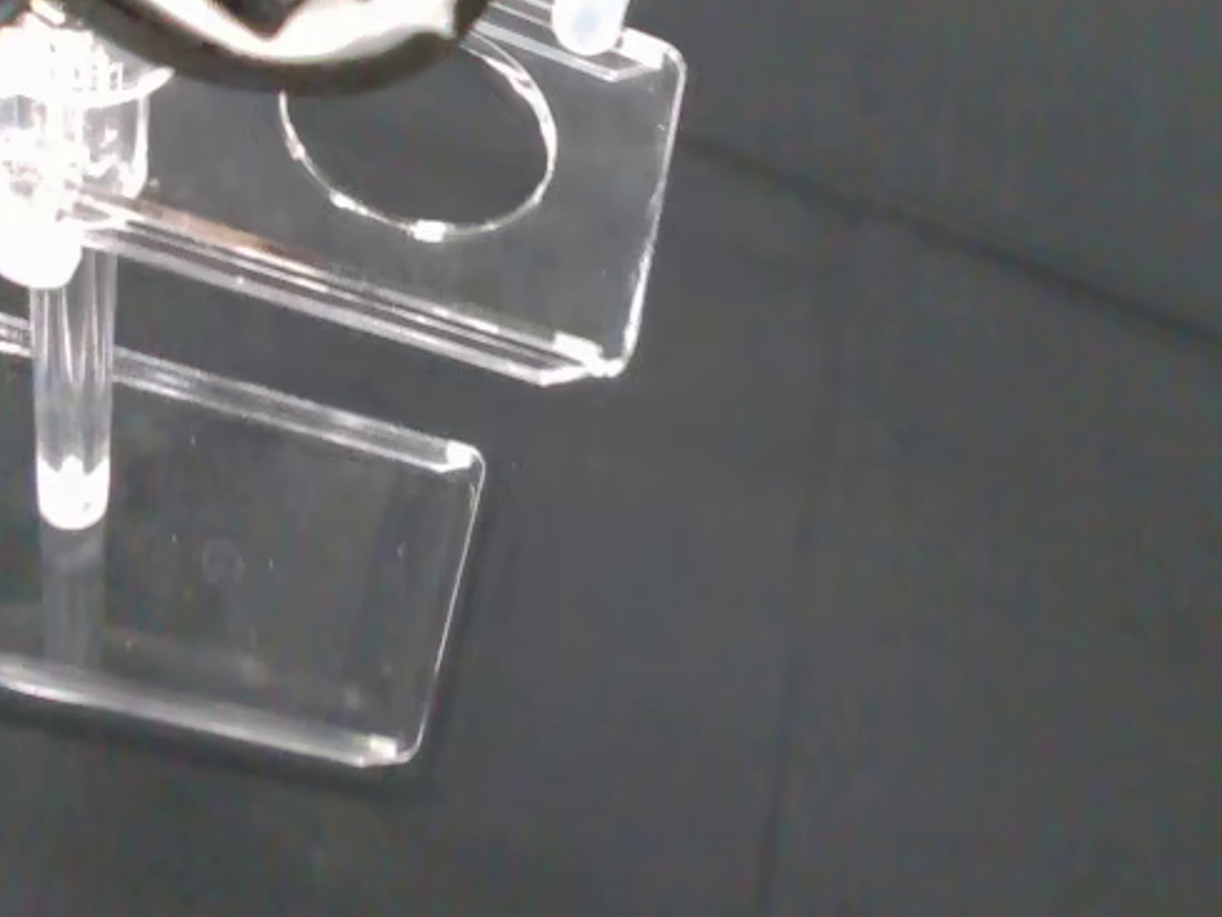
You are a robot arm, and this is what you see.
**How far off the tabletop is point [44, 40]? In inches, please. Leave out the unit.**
7.4

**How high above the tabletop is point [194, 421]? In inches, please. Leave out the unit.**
0.0

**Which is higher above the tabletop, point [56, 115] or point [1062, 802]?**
point [56, 115]

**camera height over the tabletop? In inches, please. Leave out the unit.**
15.3

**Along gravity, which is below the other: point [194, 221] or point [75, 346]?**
point [75, 346]

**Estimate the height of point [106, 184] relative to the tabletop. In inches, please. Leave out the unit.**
7.2

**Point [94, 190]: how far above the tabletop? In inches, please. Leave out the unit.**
7.2

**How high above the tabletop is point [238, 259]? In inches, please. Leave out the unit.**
7.2

